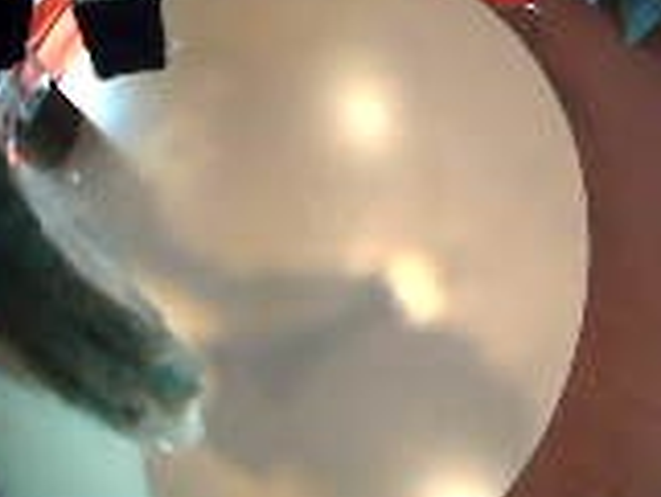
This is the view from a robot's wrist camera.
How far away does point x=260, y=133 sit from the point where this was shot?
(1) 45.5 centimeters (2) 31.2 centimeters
2
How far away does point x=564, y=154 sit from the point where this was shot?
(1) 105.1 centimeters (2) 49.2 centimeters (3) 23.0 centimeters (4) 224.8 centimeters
3
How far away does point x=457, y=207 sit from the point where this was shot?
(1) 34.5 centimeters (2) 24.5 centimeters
2
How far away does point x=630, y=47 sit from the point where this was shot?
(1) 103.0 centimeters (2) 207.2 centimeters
1
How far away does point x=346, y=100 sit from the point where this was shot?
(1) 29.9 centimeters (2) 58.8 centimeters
1
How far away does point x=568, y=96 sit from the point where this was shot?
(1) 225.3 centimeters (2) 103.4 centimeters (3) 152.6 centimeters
2
